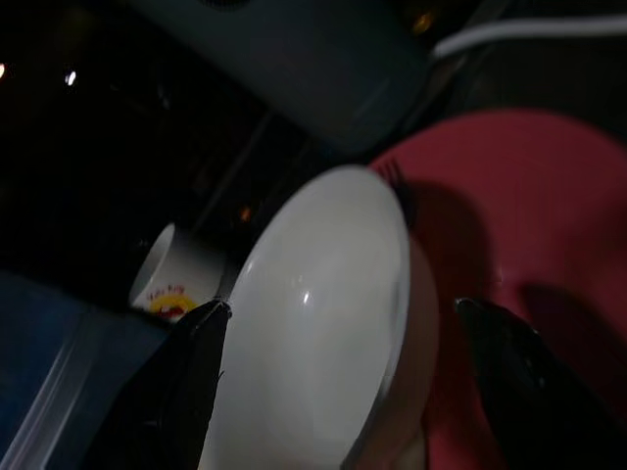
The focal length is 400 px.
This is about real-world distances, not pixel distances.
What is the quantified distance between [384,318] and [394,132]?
17.1cm

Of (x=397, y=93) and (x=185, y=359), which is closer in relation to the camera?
(x=185, y=359)

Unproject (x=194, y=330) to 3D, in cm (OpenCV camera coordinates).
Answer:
(-2.7, 2.1, 8.9)

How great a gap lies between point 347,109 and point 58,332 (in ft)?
0.91

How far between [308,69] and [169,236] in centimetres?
20.7

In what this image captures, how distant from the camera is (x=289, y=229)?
22.3cm

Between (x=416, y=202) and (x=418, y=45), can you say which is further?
(x=418, y=45)

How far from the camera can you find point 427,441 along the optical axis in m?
0.14

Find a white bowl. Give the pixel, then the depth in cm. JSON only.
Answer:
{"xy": [313, 312], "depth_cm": 22.5}

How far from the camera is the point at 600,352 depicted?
0.390 feet

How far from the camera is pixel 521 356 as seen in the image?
0.08 meters

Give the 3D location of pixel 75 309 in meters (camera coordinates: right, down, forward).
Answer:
(-0.194, 0.060, 0.321)

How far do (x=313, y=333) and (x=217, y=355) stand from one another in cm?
12.8

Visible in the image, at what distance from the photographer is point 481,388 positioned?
0.296 feet

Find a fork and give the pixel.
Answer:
[394, 178]

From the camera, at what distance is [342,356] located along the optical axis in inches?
7.83

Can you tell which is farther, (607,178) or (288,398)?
(288,398)

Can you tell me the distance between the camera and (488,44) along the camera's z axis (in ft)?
0.97

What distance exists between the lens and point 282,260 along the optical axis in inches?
9.02
